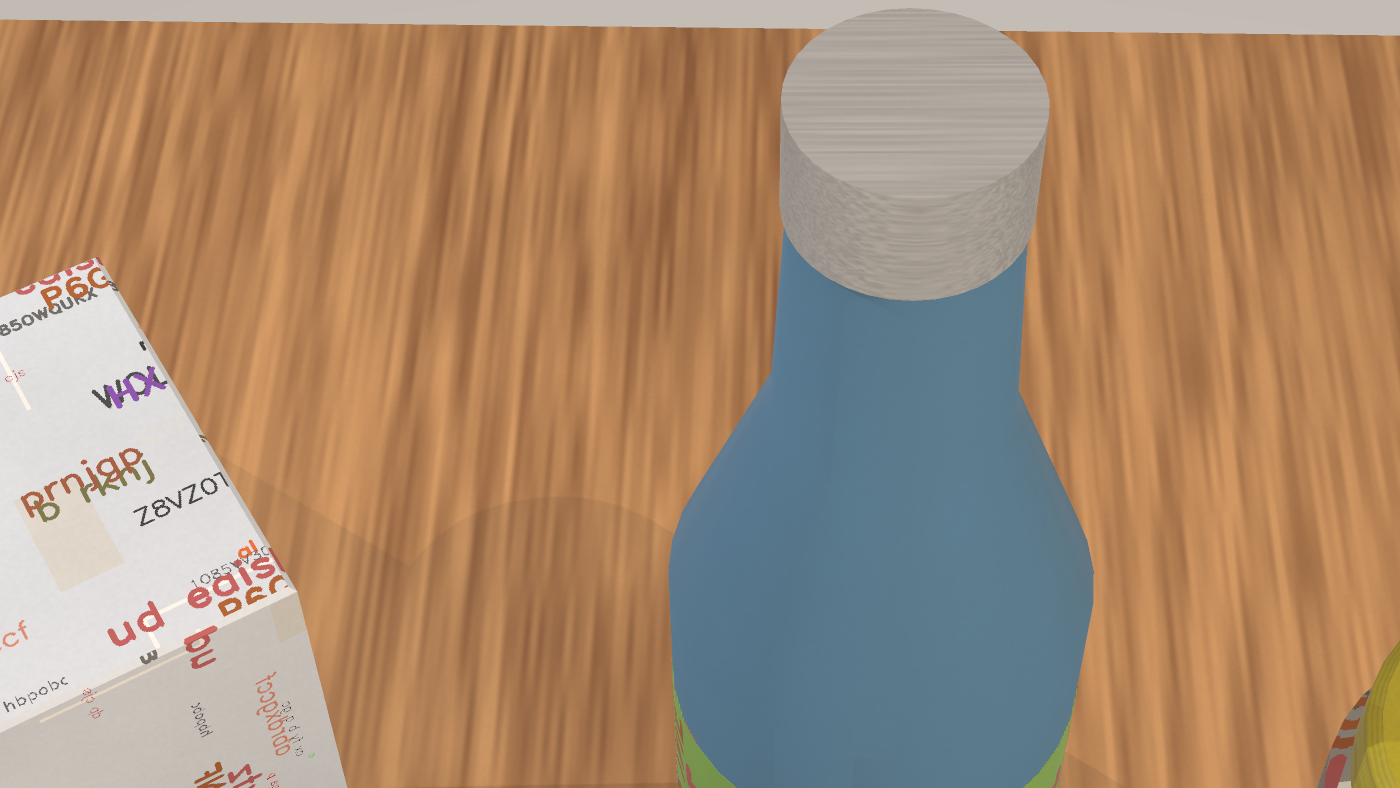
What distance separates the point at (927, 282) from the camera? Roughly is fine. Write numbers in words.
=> Two hundred seventy-nine millimetres.
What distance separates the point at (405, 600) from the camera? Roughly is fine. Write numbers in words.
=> Five hundred fourteen millimetres.
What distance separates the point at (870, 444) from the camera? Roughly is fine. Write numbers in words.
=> Three hundred three millimetres.
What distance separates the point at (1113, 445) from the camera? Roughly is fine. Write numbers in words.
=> Five hundred thirty-seven millimetres.
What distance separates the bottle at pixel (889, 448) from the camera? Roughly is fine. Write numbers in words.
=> Three hundred three millimetres.
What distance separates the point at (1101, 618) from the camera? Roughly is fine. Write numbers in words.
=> Five hundred nine millimetres.
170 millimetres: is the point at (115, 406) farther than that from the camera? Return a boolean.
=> True
